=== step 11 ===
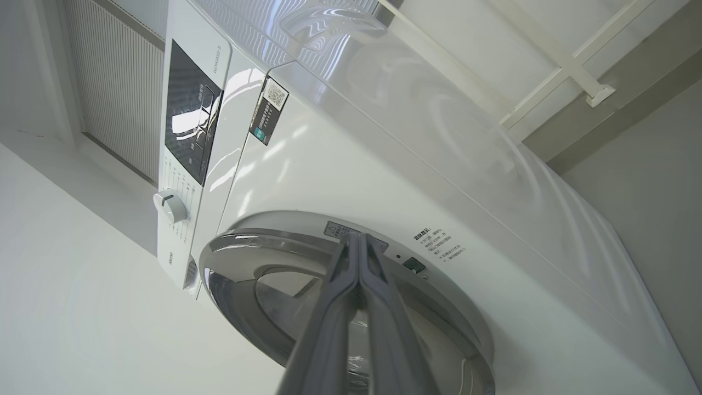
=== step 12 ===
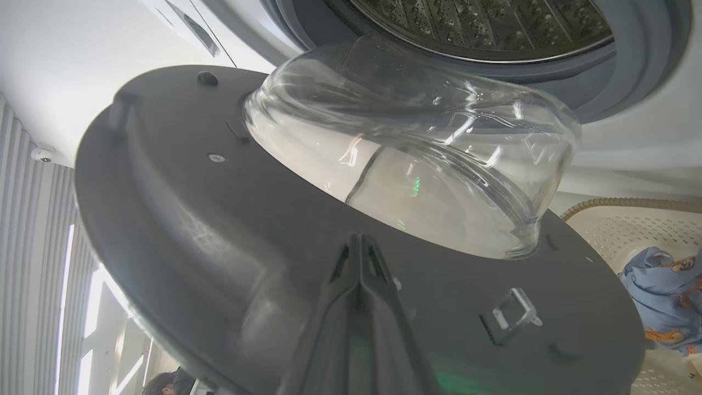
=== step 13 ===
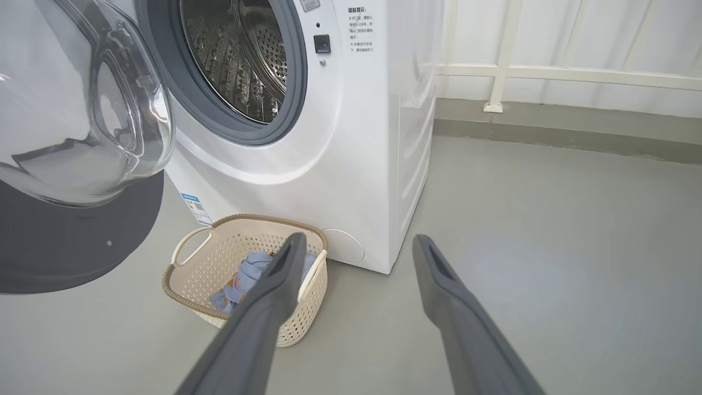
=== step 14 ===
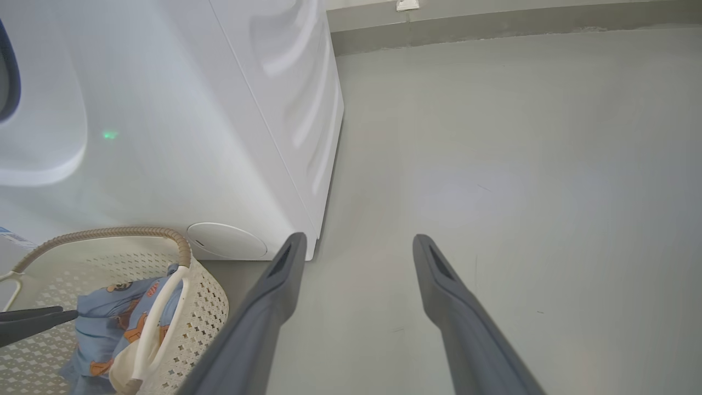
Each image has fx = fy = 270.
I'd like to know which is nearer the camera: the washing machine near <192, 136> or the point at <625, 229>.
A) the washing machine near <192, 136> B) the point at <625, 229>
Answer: A)
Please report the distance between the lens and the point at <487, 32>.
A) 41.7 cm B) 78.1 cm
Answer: B)
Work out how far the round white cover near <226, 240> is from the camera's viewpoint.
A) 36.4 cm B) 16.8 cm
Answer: A)
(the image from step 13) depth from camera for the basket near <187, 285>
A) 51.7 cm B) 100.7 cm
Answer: A)
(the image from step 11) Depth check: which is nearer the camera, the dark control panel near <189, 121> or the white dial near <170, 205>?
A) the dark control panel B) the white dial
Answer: A)
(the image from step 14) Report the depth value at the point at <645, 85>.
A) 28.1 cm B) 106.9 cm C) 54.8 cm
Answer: C)
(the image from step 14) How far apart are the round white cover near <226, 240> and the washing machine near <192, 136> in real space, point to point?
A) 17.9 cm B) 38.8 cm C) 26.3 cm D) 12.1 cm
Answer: A)
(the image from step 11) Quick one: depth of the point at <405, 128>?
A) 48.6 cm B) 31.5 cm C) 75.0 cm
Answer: B)
